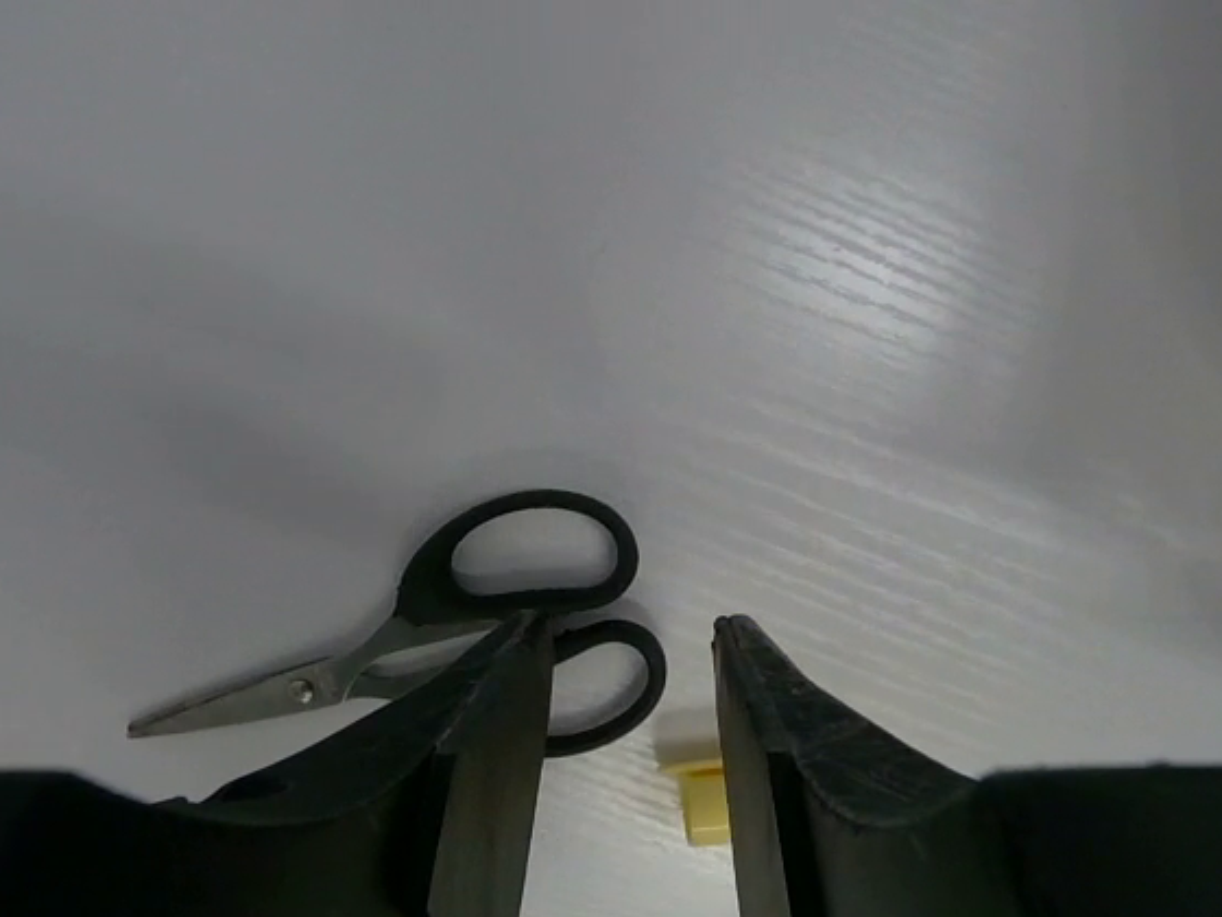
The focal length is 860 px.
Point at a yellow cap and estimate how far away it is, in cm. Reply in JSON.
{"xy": [703, 776], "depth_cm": 18.2}
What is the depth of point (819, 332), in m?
0.17
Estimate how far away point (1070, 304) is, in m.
0.18
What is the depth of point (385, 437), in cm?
17.4
